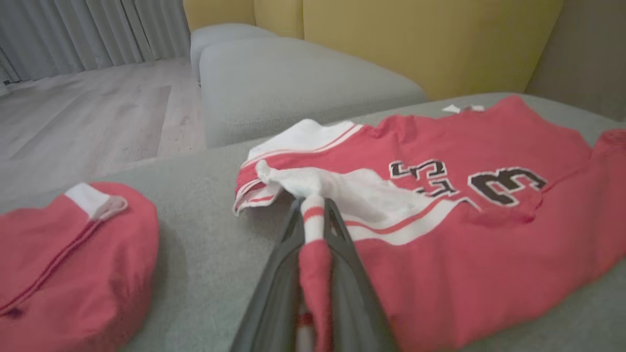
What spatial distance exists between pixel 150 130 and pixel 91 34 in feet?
7.793

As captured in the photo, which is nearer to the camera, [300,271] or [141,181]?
[300,271]

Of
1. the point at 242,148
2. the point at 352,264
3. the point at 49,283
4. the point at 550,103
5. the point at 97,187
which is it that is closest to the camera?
the point at 352,264

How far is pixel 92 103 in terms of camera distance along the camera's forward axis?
5.325 feet

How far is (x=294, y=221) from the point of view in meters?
0.091

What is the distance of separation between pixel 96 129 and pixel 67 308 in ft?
5.344

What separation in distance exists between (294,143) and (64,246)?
0.214 metres

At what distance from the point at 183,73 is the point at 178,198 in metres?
2.487

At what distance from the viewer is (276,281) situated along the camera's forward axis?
0.065 m

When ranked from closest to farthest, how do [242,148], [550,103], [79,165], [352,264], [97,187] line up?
[352,264], [97,187], [242,148], [550,103], [79,165]

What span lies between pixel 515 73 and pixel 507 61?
0.206ft

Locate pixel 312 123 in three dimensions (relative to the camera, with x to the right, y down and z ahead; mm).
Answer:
(-1, -88, 331)

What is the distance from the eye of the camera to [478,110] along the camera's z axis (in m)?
0.344

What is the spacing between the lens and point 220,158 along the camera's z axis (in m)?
0.288

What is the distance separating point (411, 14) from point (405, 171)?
2.205ft

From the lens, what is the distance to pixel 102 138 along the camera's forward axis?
3.883 feet

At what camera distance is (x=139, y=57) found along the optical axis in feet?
8.894

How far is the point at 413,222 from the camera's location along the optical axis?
0.157 m

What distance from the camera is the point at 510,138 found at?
0.933 ft

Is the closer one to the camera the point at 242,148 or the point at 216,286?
the point at 216,286

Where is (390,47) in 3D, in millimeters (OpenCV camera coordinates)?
(247, -449, 757)

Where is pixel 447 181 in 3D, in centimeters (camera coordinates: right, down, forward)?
(12.2, -0.5, 21.6)
